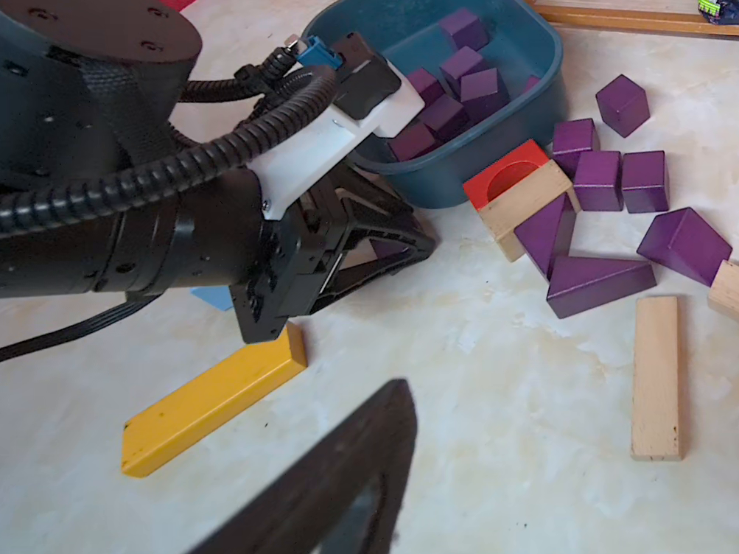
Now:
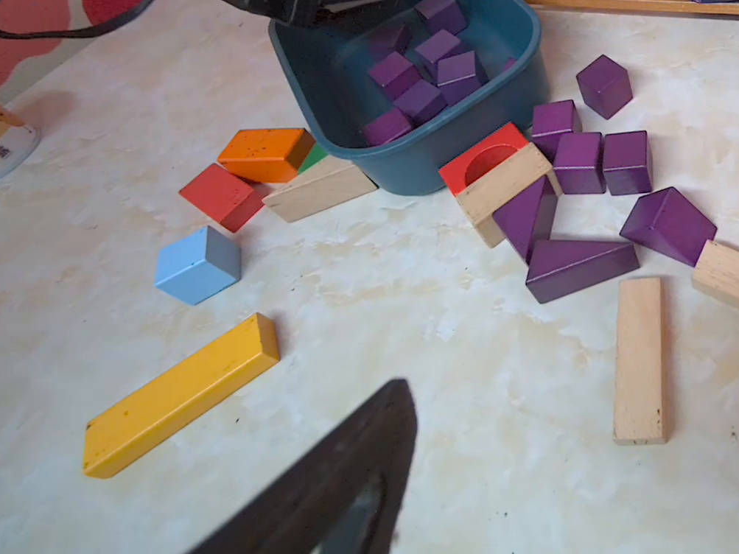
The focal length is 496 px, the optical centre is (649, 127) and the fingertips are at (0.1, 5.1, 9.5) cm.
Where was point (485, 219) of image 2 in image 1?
[506, 235]
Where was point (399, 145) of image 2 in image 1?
[425, 161]
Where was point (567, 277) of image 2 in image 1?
[586, 294]
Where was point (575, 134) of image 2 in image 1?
[594, 152]
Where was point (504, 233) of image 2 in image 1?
[524, 248]
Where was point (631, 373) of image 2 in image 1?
[647, 389]
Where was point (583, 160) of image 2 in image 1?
[602, 178]
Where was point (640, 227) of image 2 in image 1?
[657, 245]
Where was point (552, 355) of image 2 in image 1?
[570, 370]
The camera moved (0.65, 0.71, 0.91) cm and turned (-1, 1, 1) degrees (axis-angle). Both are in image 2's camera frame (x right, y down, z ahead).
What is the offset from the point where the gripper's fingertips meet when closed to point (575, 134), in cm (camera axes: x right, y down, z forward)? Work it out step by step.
In image 1: (594, 152)
Lens distortion: small
Without the rotation = (594, 152) rotated by (1, -1, -1) degrees = (586, 144)
Shift in x = 586 - 575 = 11 px
Pixels from centre = 586 - 649 = -63 px
Depth = (focal length × move right - pixels from centre × move ahead) / shift = (496 × 0.65 - (-63) × 0.91) / 11 = (322.4 - (-57.33)) / 11 = 379.73 / 11 = 34.5 cm
Right of the camera = (x - centre x) × depth / focal length = (575 - 649) × 34.5 / 496 = -5.1 cm
Down from the camera = (y - centre y) × depth / focal length = (134 - 127) × 34.5 / 496 = 0.5 cm
Offset = (right, down, depth) - fingertips = (-5.1, 0.5, 34.5) - (0.1, 5.1, 9.5) = (-5.2, -4.6, 25.0) cm
Between the fingers? no
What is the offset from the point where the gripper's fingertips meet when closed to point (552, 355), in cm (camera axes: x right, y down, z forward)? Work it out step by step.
In image 1: (570, 370)
Lens distortion: small
Without the rotation = (570, 370) rotated by (1, -1, -1) degrees = (566, 361)
Shift in x = 566 - 552 = 14 px
Pixels from centre = 566 - 649 = -83 px
Depth = (focal length × move right - pixels from centre × move ahead) / shift = (496 × 0.65 - (-83) × 0.91) / 14 = (322.4 - (-75.53)) / 14 = 397.93 / 14 = 28.4 cm
Right of the camera ≈ -5.6 cm
Down from the camera ≈ 12.2 cm
Offset = (right, down, depth) - fingertips = (-5.6, 12.2, 28.4) - (0.1, 5.1, 9.5) = (-5.7, 7.1, 18.9) cm
Between the fingers? no
